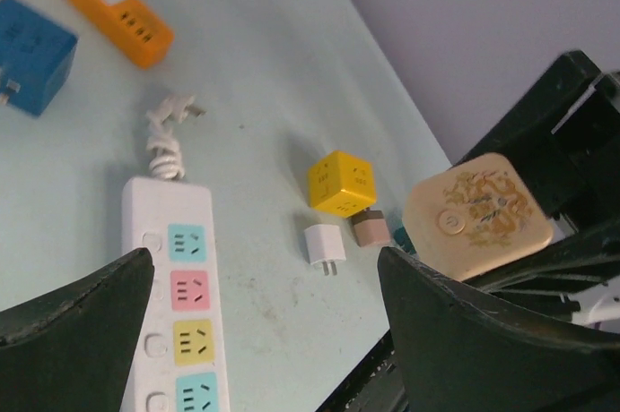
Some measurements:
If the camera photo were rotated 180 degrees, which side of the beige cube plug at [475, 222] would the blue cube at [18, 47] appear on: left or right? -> right
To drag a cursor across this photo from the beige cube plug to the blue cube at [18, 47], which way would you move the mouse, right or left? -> left
